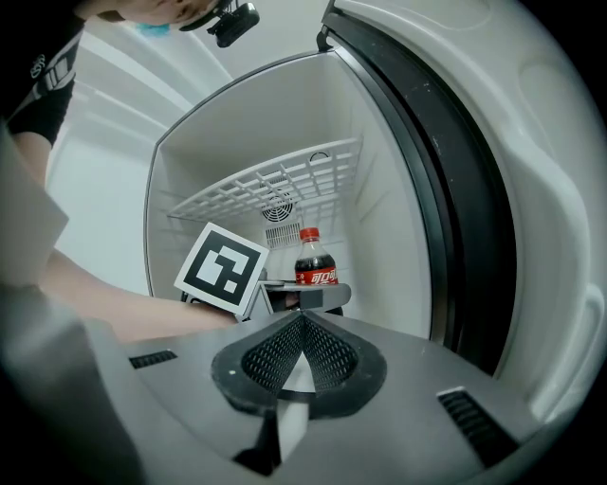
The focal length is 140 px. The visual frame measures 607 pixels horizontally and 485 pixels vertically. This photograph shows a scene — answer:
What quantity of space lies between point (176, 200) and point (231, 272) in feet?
0.900

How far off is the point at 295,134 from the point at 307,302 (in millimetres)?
334

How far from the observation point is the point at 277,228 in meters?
0.344

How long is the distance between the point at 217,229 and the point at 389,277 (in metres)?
0.186

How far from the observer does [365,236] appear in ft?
0.725

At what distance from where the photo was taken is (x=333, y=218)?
0.312 meters

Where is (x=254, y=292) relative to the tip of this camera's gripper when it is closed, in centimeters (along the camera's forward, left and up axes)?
(1.1, 3.5, 0.9)

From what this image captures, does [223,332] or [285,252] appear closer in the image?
[223,332]

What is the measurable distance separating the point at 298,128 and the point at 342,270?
0.327 metres

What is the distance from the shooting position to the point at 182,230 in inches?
9.89

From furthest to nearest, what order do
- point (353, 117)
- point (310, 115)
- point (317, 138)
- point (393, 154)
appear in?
point (317, 138) → point (310, 115) → point (353, 117) → point (393, 154)

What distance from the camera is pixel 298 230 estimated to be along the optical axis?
33.2 cm

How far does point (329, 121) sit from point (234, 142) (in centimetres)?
20.9

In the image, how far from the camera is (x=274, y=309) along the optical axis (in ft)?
0.450

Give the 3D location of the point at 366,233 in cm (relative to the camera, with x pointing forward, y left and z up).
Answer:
(21.6, -10.1, 1.4)

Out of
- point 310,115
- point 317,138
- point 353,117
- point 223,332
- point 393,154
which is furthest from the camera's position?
point 317,138

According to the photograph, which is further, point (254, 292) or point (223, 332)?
point (254, 292)

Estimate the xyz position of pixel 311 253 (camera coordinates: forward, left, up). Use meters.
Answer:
(0.196, -0.012, -0.016)

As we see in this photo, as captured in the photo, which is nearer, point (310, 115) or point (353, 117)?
point (353, 117)

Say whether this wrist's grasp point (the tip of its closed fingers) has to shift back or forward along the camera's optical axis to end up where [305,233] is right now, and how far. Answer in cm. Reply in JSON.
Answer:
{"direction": "forward", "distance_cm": 10.2}

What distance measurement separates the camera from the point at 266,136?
0.881 ft

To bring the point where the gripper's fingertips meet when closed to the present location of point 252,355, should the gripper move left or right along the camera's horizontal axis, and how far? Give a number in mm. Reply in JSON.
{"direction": "left", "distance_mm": 17}

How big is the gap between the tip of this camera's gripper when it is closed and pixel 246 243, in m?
0.071

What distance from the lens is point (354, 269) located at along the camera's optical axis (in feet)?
0.982

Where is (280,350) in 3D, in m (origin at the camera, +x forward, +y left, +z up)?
(0.077, 0.014, -0.069)

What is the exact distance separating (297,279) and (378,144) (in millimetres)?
187

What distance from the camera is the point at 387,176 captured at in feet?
0.363
